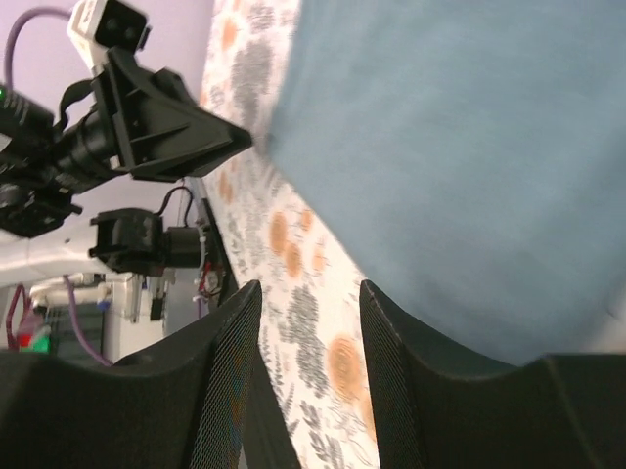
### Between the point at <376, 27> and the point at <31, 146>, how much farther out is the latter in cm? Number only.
9.5

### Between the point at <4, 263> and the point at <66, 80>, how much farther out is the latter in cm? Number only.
17.7

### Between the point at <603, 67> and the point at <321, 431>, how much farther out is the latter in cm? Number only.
15.0

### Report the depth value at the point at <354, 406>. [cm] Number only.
23.6

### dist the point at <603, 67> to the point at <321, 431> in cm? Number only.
25.8

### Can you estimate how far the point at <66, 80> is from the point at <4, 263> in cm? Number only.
35.0

